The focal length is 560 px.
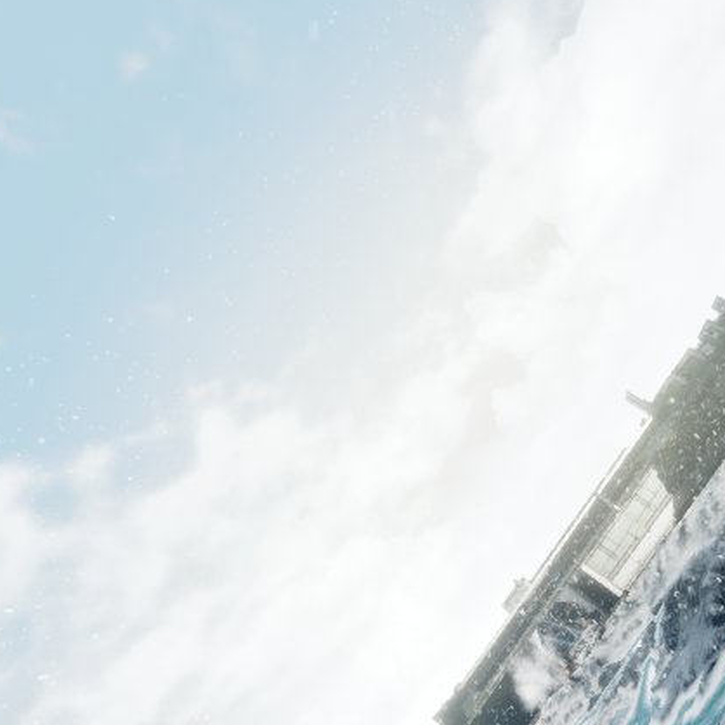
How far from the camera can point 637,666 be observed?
1915 centimetres

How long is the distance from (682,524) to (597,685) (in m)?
9.03

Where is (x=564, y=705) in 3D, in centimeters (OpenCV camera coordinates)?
(1026, 1726, 2481)

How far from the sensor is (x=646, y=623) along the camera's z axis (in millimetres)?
23382

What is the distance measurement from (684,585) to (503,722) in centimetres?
2021

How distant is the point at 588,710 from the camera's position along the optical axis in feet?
72.8

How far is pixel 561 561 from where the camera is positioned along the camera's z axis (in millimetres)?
32480

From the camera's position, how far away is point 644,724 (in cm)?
1466

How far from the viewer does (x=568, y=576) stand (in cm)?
3052

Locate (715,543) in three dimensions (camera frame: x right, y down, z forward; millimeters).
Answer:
(10612, 5408, 14743)

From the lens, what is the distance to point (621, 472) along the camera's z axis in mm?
32411

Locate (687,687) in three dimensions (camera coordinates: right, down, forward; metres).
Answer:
(8.80, 8.75, 12.89)

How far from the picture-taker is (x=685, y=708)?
12559mm

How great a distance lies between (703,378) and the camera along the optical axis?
1162 inches

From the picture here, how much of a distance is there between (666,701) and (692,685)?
1272 millimetres

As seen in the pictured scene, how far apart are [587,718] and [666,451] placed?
49.9 feet
